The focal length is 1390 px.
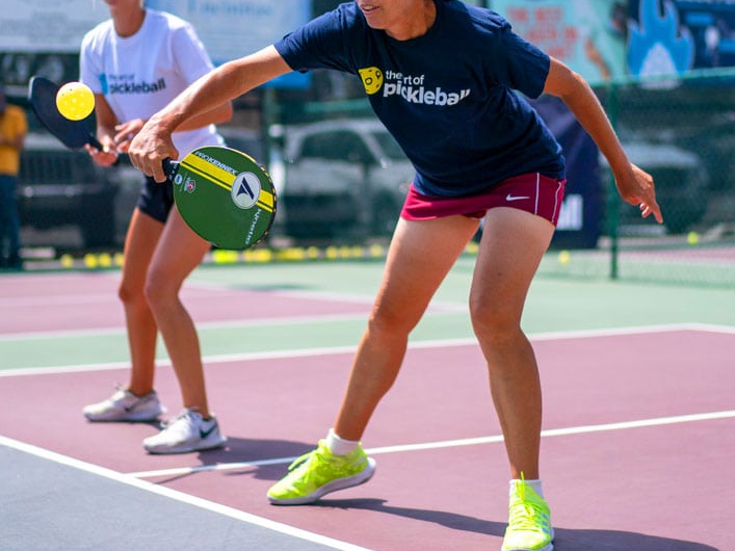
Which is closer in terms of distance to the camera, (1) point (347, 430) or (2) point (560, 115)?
(1) point (347, 430)

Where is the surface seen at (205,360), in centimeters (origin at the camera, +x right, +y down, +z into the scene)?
(-108, 56, 929)

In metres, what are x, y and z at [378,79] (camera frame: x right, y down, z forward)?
(0.04, -0.68, 4.84)

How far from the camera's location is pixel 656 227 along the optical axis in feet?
61.5

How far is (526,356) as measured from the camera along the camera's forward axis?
4.75 meters

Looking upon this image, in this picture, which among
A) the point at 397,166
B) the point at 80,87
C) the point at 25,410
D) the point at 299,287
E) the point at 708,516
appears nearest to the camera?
the point at 708,516

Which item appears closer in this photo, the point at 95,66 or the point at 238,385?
the point at 95,66

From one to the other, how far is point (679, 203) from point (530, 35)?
3.38 m

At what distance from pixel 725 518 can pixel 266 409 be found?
10.2ft

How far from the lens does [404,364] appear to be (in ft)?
28.9

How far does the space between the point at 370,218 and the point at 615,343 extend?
983 cm

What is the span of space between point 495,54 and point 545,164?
0.52m

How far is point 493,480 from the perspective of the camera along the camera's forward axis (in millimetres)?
5661

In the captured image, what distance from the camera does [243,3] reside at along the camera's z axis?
18.6 meters

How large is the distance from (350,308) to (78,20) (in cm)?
713

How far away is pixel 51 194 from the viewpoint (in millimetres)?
17606

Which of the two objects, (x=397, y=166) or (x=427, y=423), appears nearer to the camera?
(x=427, y=423)

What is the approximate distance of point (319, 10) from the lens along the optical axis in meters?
19.0

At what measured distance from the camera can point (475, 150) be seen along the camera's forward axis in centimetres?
484

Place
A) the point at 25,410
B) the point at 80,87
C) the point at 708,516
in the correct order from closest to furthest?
the point at 708,516
the point at 80,87
the point at 25,410

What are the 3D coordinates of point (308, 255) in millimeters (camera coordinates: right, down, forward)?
(-818, -280, 19258)

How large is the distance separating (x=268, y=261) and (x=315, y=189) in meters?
1.23

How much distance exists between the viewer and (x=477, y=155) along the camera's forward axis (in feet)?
16.0
